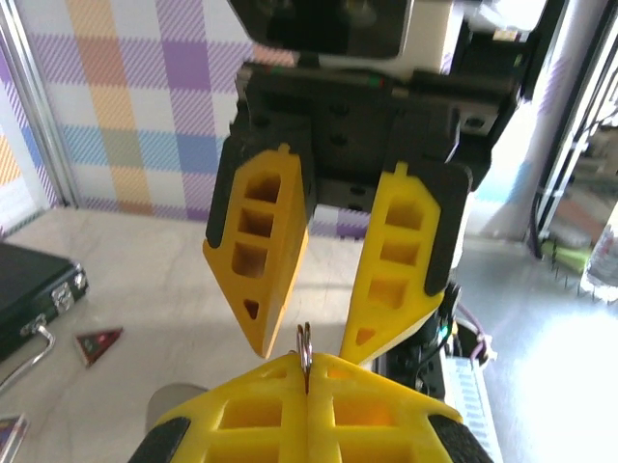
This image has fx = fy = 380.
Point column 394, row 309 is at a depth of 11 cm.
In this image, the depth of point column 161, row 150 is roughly 82 cm.
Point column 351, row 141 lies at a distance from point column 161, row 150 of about 77 cm.
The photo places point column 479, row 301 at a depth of 61 cm.
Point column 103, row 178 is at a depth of 88 cm.
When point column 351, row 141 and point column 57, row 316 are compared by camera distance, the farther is point column 57, row 316.
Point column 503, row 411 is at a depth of 45 cm.
